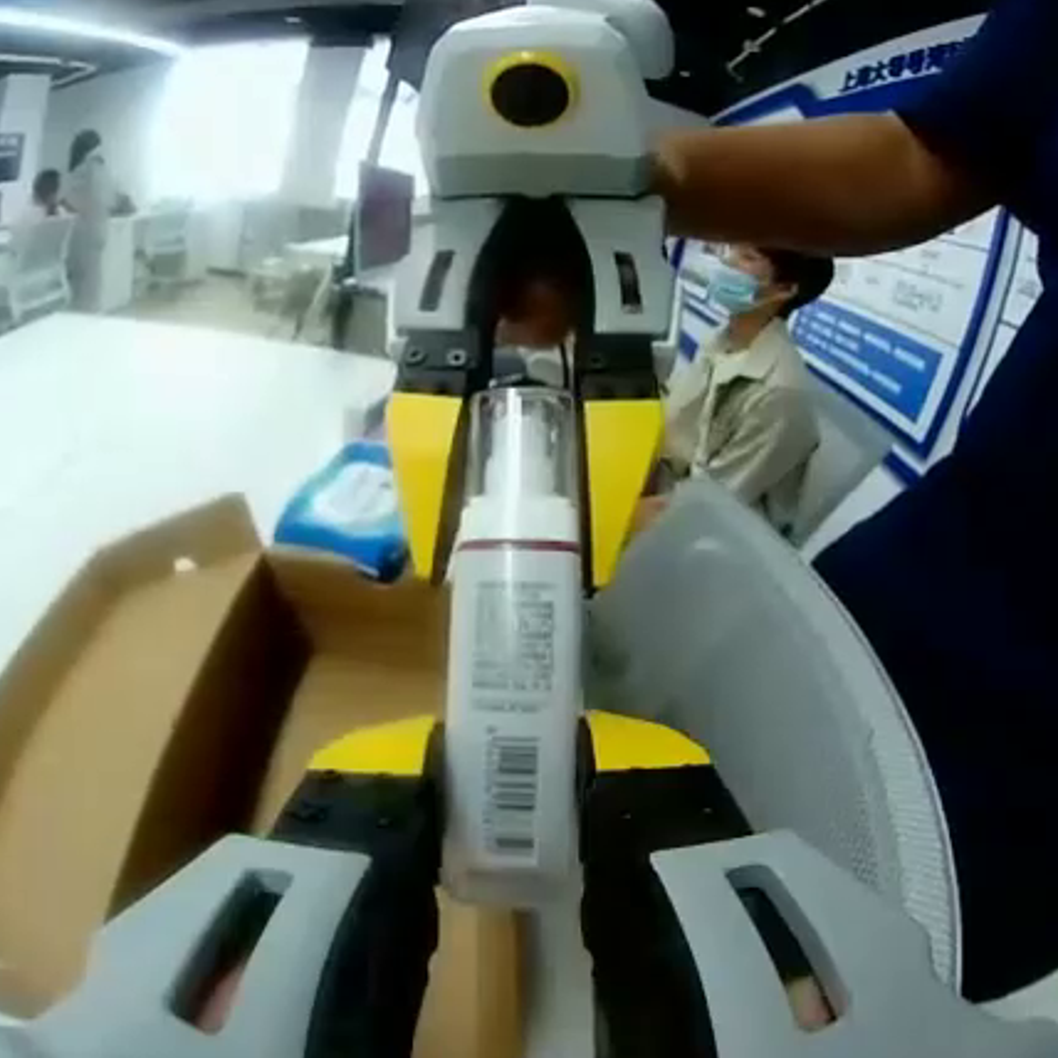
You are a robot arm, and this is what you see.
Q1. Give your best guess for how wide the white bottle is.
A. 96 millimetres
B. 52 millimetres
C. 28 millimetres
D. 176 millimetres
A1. C. 28 millimetres

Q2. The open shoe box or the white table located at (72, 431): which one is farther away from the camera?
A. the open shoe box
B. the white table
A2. B. the white table

